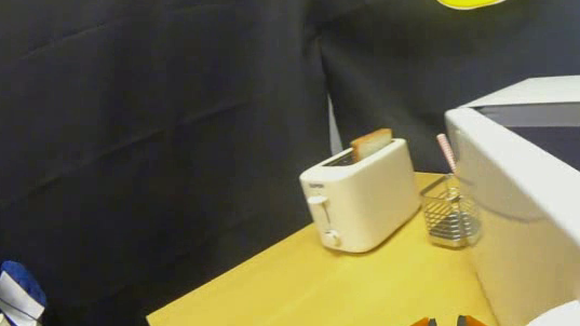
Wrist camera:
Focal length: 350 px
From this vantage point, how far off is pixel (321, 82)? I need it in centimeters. Close to 109.3 centimeters.
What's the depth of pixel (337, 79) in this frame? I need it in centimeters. Close to 104.3 centimeters.
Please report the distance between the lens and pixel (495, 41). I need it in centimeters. It's roughly 59.8 centimeters from the lens.
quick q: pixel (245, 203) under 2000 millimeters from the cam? yes
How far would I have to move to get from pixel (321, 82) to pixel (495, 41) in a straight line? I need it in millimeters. 582 millimeters or so.
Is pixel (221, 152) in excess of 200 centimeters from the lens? no
